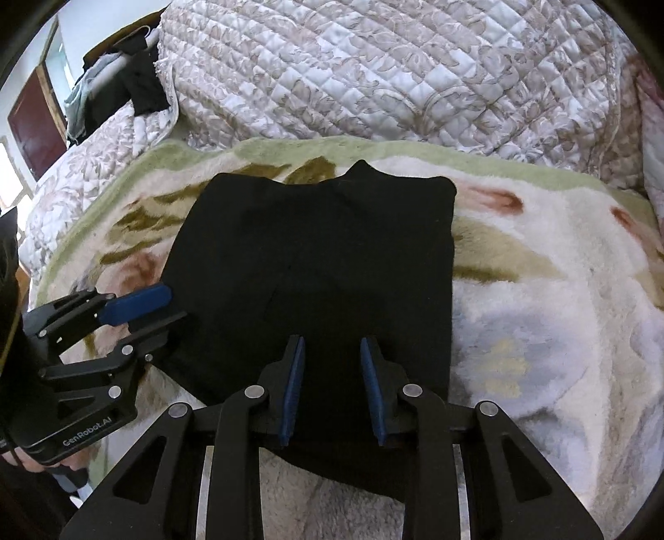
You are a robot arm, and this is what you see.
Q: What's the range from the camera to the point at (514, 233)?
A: 15.4 cm
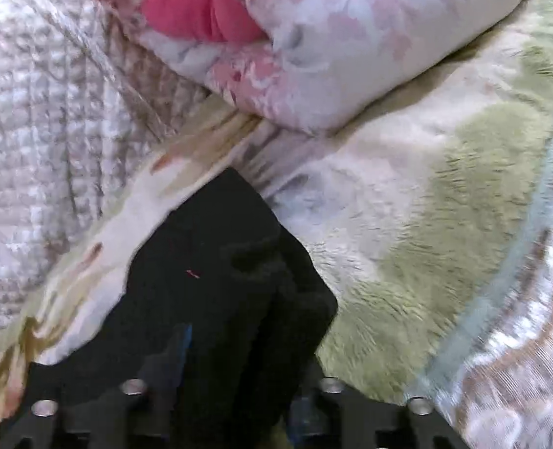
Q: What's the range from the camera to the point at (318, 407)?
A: 7.3 cm
